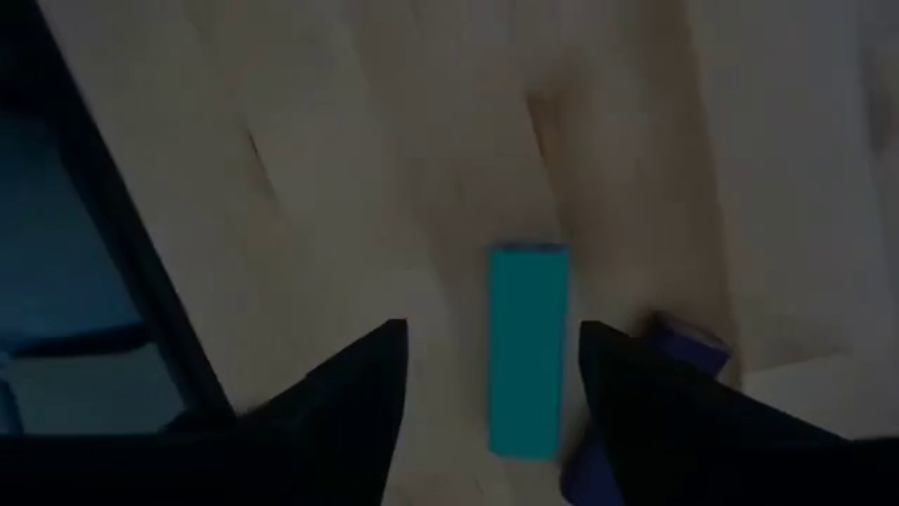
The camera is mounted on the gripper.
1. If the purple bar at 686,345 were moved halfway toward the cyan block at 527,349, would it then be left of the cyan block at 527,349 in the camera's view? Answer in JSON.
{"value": "no"}
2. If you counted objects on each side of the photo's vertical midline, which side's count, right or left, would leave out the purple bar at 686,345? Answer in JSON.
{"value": "left"}
